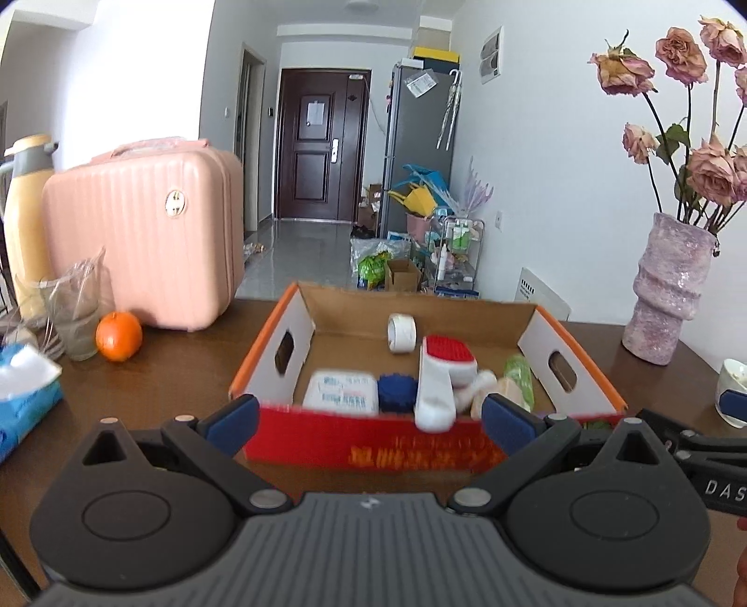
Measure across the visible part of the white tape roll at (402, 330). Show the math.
Real size ≈ 4.7 cm
Opposite edges: (402, 314), (402, 353)
Size in the image = 353 - 314 = 39 px
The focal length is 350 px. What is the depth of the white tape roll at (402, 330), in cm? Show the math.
Distance from the camera = focal length × real size / size in the image = 350 × 4.7 / 39 = 42.2 cm
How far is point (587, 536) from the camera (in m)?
0.042
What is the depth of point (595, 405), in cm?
27.5
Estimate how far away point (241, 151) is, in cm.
322.7
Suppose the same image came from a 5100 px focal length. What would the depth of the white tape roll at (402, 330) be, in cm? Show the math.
Distance from the camera = focal length × real size / size in the image = 5100 × 4.7 / 39 = 614.6 cm
